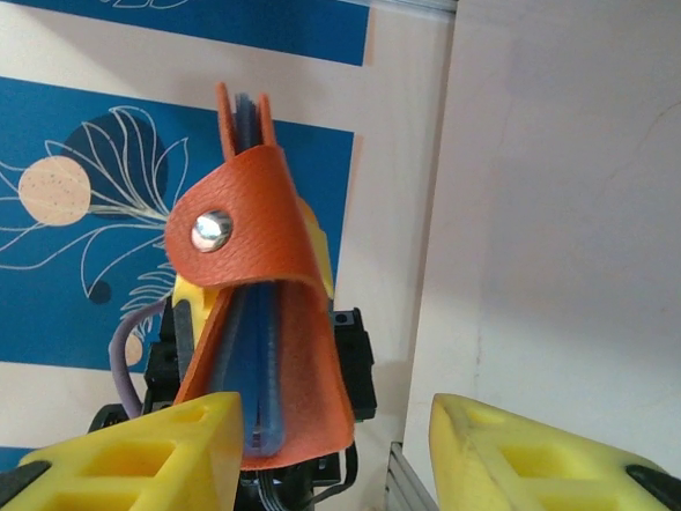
How far are pixel (535, 124) and the card holder @ (266, 323) from each other? The straight-line distance between pixel (535, 124) and the card holder @ (266, 323) is 16.6 in.
Less than 2.4 in from the camera: is that where pixel (243, 236) is? nope
Which one is more in the foreground, the card holder @ (266, 323) or pixel (437, 75)? Between the card holder @ (266, 323) and pixel (437, 75), the one more in the foreground is the card holder @ (266, 323).
Estimate the camera's range to pixel (535, 124). Pixel (535, 124) has a depth from the camera of 17.6 in.
Quick one: depth of pixel (206, 226)? The image puts pixel (206, 226) at a depth of 3.9 in.
How far back from the lens is pixel (84, 241)? The scene depth at pixel (84, 241) is 26.1 in.
